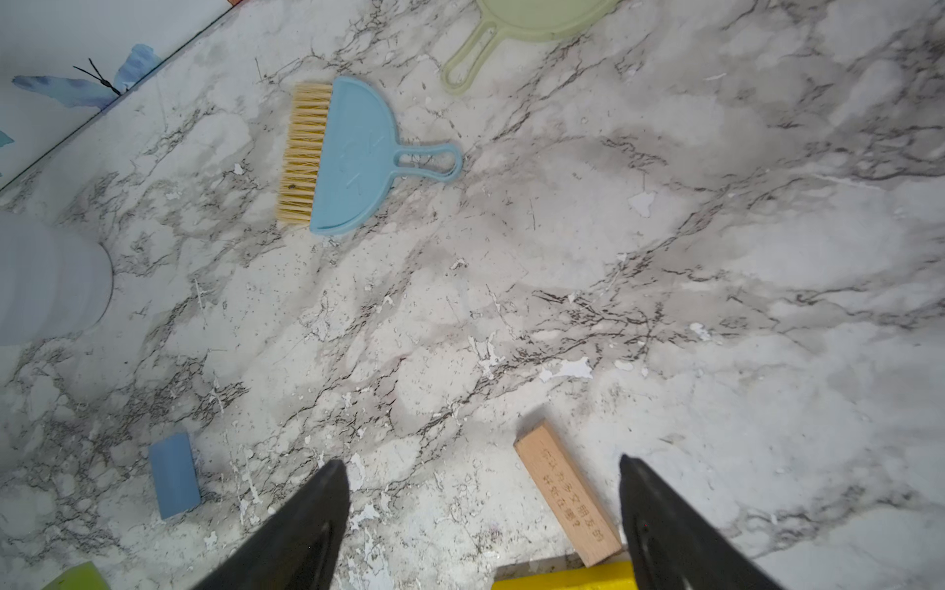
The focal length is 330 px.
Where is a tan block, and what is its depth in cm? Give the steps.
Pixel: (568, 493)
Opposite edges: (548, 504), (586, 481)
Size in pixels = √((586 − 548)² + (504 − 481)²) = 44 px
Actual size ≈ 2.7 cm
Depth = focal length × actual size / size in pixels = 330 × 2.7 / 44 = 20.3 cm
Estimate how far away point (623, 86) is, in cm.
21.8
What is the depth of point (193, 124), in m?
0.326
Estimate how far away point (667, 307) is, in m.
0.203
